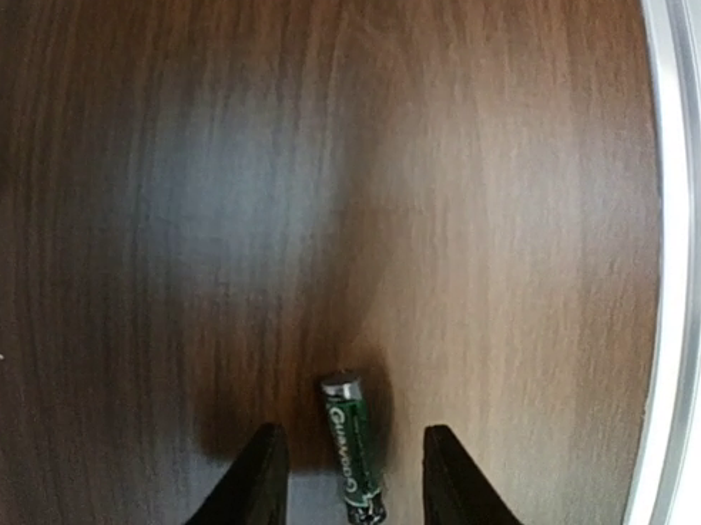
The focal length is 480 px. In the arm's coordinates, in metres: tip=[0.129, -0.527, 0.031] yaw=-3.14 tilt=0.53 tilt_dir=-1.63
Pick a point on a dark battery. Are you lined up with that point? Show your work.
Dark battery: at (342, 389)
Spot straight below the gripper: (352, 423)
Offset right in the picture ≈ -0.003 m
Offset up in the picture ≈ 0.009 m
Picture right, in the arm's axes = (cos(yaw), sin(yaw)) = (cos(-3.14), sin(-3.14)) = (-1.000, -0.002)
Picture up, in the arm's axes = (-sin(yaw), cos(yaw)) = (0.002, -1.000)
Move = offset right × picture right + offset up × picture up = -0.003 × (-1.000, -0.002) + 0.009 × (0.002, -1.000) = (0.003, -0.009) m
Target = tip + move = (0.129, -0.527) + (0.003, -0.009) = (0.132, -0.536) m
Distance to move = √(0.003² + (-0.009)²) = 0.009 m
Lined up (within 0.02 m)? 0.009 < 0.02, so yes
